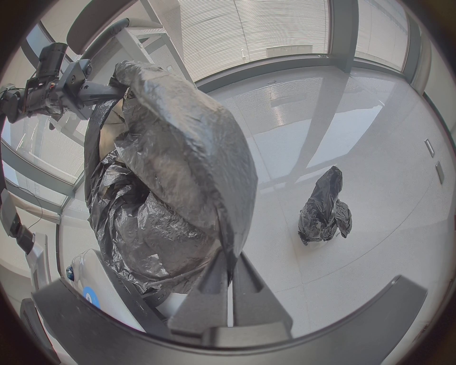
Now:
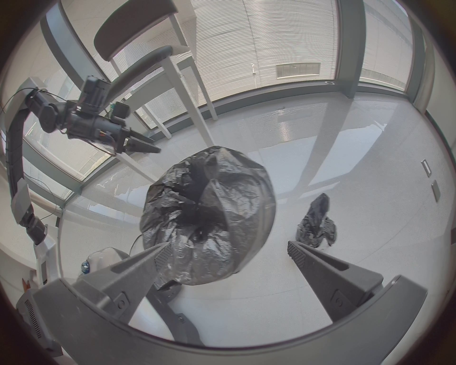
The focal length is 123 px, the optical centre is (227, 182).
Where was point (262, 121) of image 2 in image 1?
[252, 97]
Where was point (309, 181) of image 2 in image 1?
[309, 159]
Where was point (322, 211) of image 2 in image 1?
[334, 191]
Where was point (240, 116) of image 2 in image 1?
[227, 94]
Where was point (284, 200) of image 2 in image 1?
[282, 184]
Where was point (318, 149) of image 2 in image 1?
[317, 123]
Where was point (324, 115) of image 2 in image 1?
[321, 89]
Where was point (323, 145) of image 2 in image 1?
[322, 119]
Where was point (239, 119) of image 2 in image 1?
[226, 97]
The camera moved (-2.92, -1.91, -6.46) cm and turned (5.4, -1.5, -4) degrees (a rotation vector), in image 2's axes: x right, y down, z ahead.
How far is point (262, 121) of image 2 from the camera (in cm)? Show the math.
Same point in image 1: (252, 97)
Lens distortion: too large to triangulate
Estimated depth ~ 59.4 cm
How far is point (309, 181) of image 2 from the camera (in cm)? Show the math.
Same point in image 1: (309, 159)
Lens distortion: too large to triangulate
Estimated depth ~ 39.2 cm
